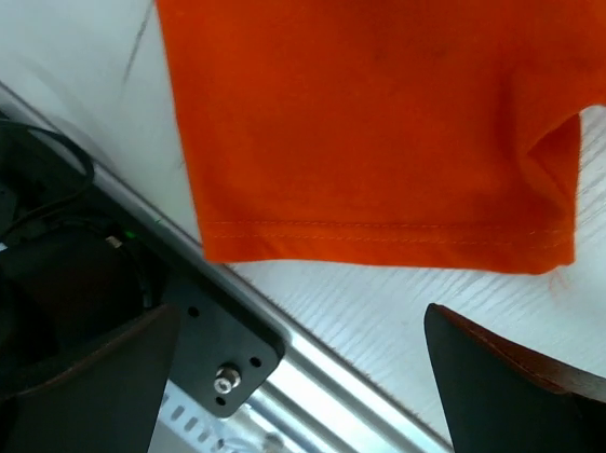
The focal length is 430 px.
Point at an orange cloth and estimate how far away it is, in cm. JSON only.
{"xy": [367, 132], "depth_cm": 15.7}
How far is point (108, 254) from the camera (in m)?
0.188
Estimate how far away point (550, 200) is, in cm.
14.0
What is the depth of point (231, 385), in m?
0.237
